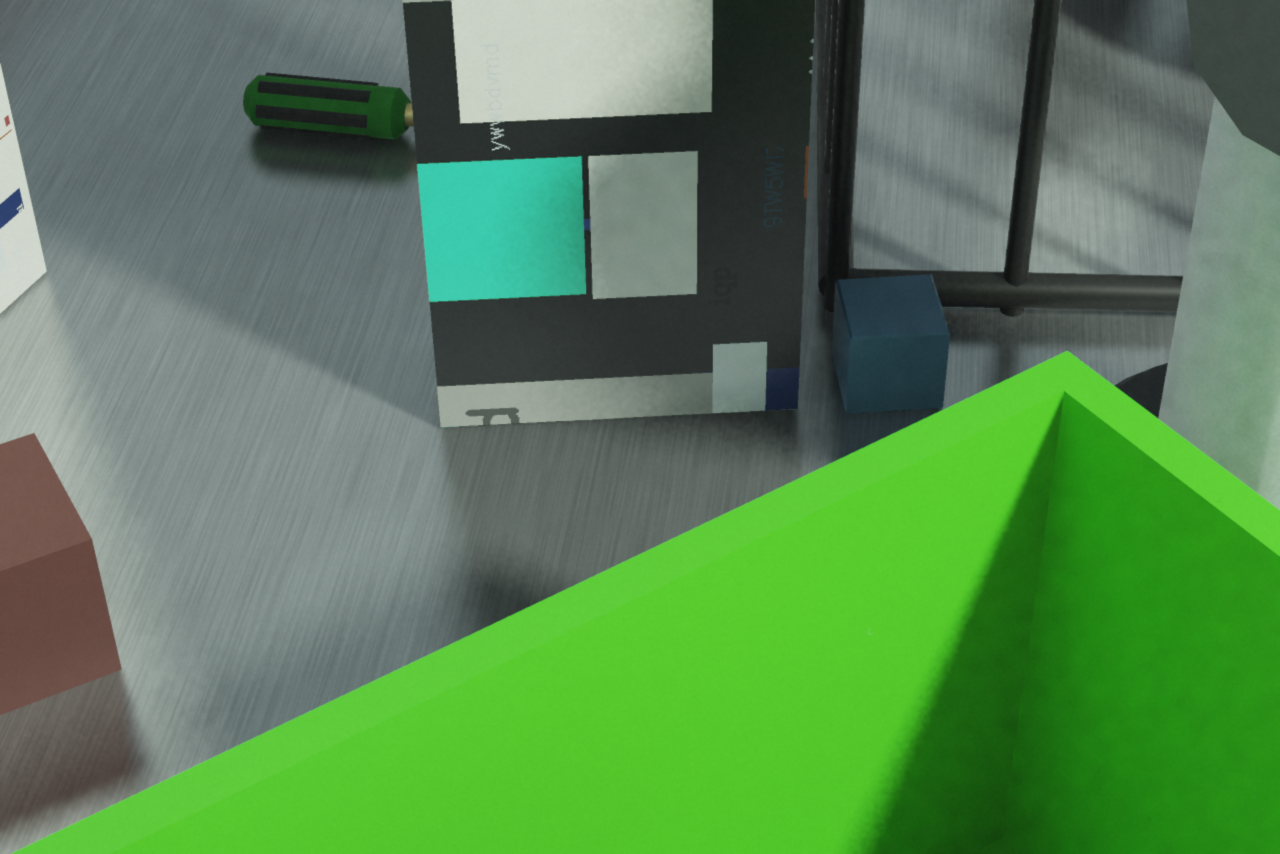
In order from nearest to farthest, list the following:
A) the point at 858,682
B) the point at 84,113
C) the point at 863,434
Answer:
1. the point at 858,682
2. the point at 863,434
3. the point at 84,113

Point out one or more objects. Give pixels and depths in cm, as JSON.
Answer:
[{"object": "block", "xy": [890, 343], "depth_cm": 55.7}]

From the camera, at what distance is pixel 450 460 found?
560mm

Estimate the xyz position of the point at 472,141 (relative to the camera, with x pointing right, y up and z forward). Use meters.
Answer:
(-0.038, 0.064, 0.515)

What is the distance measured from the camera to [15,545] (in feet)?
1.576

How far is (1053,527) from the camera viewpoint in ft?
1.333

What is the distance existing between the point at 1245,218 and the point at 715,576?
14.4 cm

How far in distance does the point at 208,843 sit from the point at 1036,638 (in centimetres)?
16.9

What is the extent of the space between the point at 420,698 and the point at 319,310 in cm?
28.4

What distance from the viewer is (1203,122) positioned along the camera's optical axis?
0.670 meters

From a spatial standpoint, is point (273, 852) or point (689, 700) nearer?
point (273, 852)

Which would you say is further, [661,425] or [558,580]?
[661,425]

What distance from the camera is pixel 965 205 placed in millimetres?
640

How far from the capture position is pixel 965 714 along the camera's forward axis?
0.428m

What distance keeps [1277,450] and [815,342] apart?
0.159 m

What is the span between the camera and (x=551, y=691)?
1.154 feet

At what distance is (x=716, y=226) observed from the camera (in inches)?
21.03

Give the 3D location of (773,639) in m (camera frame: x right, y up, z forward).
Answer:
(0.022, -0.035, 0.379)
